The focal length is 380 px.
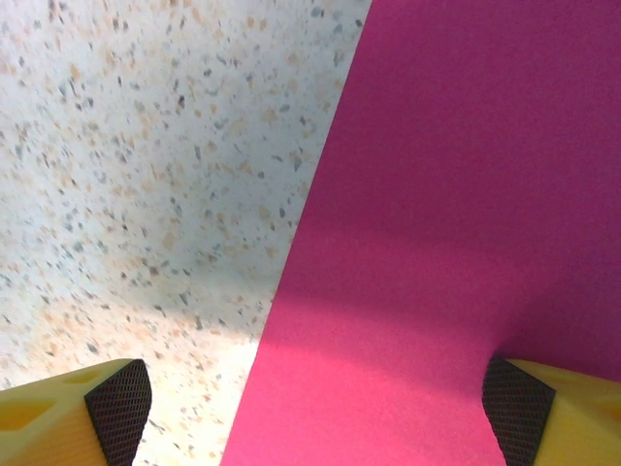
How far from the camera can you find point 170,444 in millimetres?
127

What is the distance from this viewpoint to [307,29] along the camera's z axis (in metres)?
0.089

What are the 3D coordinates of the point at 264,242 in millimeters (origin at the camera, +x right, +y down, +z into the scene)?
(-13, 1, 103)

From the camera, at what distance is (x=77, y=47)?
0.108 m

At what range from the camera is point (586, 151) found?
3.09 inches

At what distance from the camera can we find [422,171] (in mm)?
88

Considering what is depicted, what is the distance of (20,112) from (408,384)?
0.142m

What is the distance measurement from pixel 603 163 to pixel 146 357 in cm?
13.4

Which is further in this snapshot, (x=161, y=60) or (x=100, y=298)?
(x=100, y=298)

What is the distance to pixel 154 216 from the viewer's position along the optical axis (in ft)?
0.365

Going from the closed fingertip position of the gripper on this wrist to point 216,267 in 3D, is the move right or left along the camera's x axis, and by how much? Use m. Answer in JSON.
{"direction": "left", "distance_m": 0.029}

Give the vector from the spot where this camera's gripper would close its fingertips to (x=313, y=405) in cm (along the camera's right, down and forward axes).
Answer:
(-0.1, 1.4, 1.5)

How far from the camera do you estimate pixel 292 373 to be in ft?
0.355

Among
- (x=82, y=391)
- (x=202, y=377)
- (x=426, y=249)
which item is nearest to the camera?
(x=82, y=391)

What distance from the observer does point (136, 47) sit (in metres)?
0.103

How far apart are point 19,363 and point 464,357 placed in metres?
0.155

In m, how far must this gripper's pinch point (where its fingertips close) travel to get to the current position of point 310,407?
0.021

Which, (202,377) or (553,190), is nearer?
(553,190)

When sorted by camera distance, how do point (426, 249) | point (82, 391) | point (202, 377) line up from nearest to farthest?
point (82, 391) < point (426, 249) < point (202, 377)

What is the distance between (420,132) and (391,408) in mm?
72

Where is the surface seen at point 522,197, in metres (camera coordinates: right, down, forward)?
(0.047, -0.009, 0.083)

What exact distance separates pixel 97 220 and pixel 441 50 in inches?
4.23

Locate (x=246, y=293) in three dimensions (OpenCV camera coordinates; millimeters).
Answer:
(-18, 16, 108)

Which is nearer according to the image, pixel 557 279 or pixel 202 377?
pixel 557 279

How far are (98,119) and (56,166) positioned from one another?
0.023 m

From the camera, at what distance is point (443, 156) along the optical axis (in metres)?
0.086

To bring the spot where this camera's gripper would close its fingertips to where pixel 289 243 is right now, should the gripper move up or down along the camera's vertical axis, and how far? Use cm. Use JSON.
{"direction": "up", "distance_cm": 3.3}
